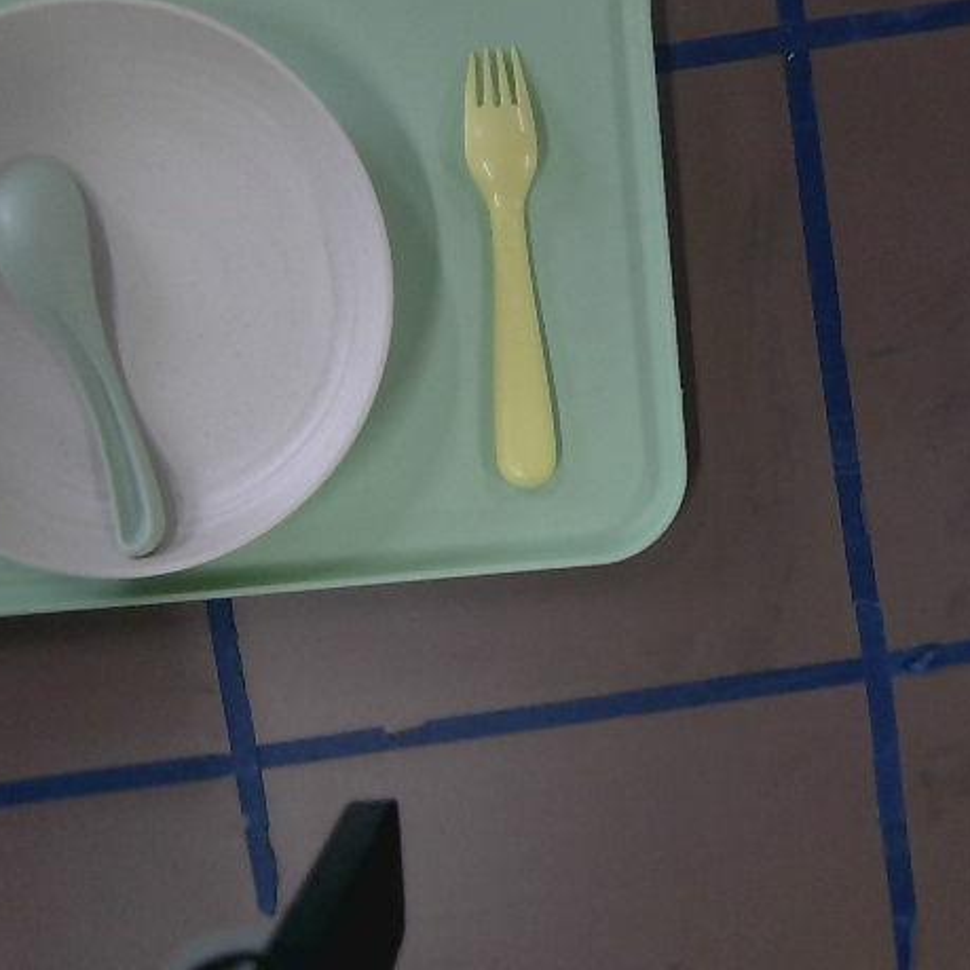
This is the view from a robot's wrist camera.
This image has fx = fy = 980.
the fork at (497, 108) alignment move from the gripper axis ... left 0.055 meters; up 0.165 meters
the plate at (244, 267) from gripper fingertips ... 0.279 meters
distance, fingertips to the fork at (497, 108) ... 0.271 meters
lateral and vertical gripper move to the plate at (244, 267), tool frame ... left 0.149 meters; up 0.109 meters
